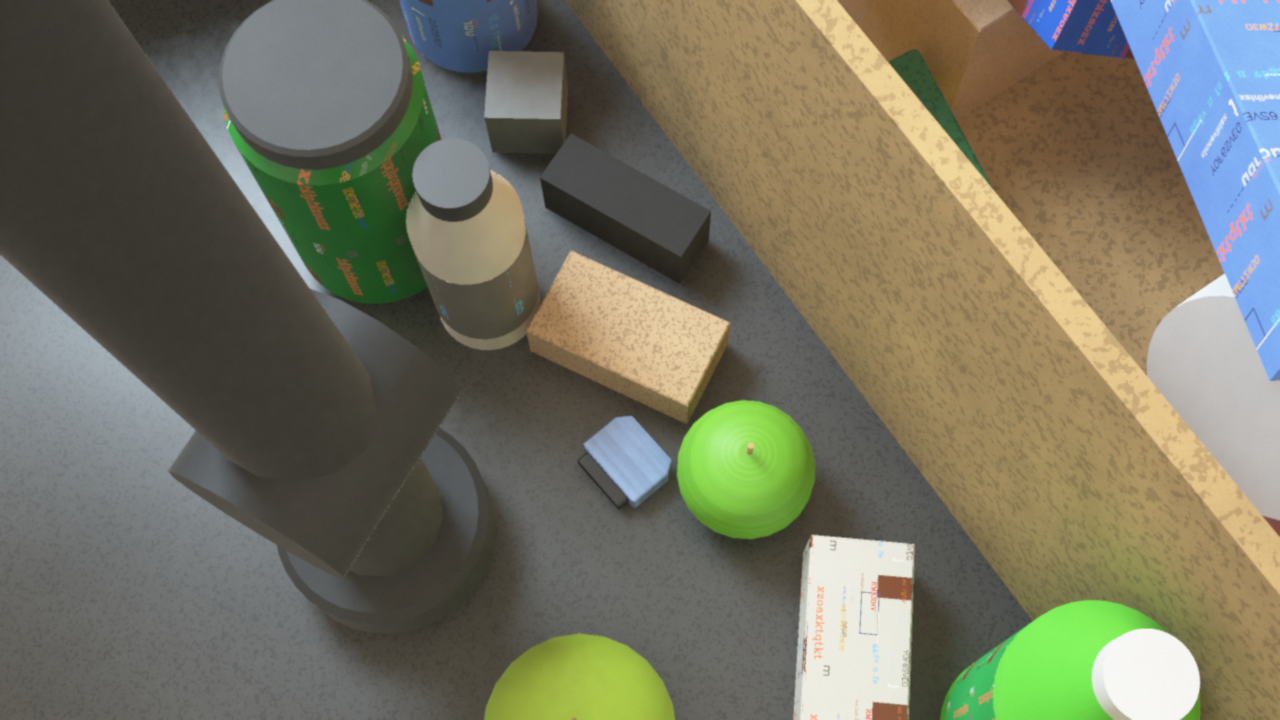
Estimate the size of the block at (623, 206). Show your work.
True size ≈ 8.1 cm
Endpoints: (549, 165), (701, 250)
Size in the image = √((701 − 549)² + (250 − 165)²) = 174 px
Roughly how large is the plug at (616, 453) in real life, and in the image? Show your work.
True size ≈ 3.7 cm
Endpoints: (598, 432), (651, 493)
Size in the image = √((651 − 598)² + (493 − 432)²) = 81 px
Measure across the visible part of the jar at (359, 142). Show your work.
True size ≈ 7.6 cm
Endpoints: (253, 174), (435, 120)
Size in the image = √((435 − 253)² + (174 − 120)²) = 190 px
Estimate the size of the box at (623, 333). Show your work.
True size ≈ 8.3 cm
Endpoints: (545, 297), (711, 374)
Size in the image = √((711 − 545)² + (374 − 297)²) = 183 px
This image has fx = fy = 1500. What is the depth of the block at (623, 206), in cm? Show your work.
Depth = focal length × true size ÷ size in the image = 1500 × 8.1 ÷ 174 = 69.8 cm
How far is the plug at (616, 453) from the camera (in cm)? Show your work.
Depth = focal length × true size ÷ size in the image = 1500 × 3.7 ÷ 81 = 68.5 cm
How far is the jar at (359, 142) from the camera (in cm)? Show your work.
Depth = focal length × true size ÷ size in the image = 1500 × 7.6 ÷ 190 = 60.0 cm
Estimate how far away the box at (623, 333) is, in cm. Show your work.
Depth = focal length × true size ÷ size in the image = 1500 × 8.3 ÷ 183 = 68.0 cm
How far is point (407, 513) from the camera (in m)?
0.580
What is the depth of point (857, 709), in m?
0.611
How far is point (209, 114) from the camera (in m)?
0.748
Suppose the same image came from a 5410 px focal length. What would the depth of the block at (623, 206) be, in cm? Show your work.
Depth = focal length × true size ÷ size in the image = 5410 × 8.1 ÷ 174 = 251.8 cm
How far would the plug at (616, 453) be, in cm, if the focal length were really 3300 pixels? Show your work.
Depth = focal length × true size ÷ size in the image = 3300 × 3.7 ÷ 81 = 150.7 cm
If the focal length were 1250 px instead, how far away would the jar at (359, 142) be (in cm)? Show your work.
Depth = focal length × true size ÷ size in the image = 1250 × 7.6 ÷ 190 = 50.0 cm
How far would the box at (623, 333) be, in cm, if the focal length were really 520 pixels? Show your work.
Depth = focal length × true size ÷ size in the image = 520 × 8.3 ÷ 183 = 23.6 cm
